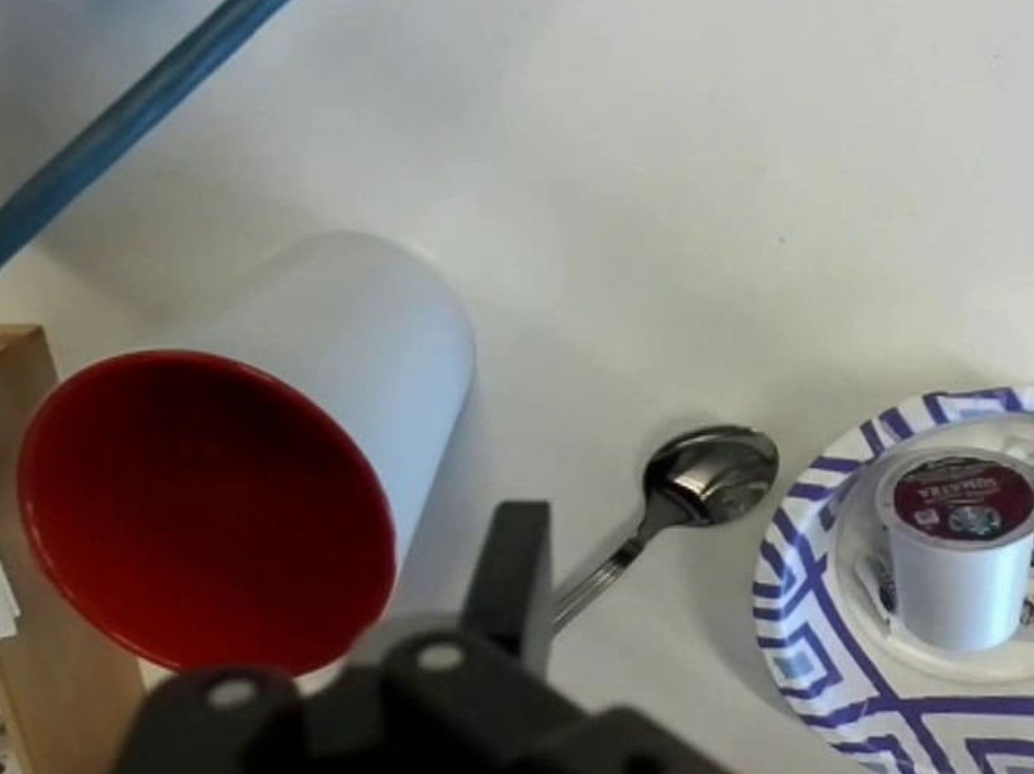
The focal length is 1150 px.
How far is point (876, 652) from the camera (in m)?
0.390
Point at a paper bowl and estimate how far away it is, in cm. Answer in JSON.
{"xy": [993, 754], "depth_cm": 38.2}
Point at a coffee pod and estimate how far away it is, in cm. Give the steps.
Pixel: (962, 592)
Edge pixels: (919, 641), (974, 446)
Size in pixels = sqrt((974 - 919)^2 + (641 - 446)^2) = 203 px
True size: about 6.2 cm
Depth = focal length * true size / size in pixels = 1150 * 6.2 / 203 = 35.1 cm
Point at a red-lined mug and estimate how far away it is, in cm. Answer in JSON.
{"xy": [208, 514], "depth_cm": 30.4}
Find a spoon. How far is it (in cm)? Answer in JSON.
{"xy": [711, 476], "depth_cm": 35.9}
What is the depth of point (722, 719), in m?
0.423
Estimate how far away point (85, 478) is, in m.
0.273
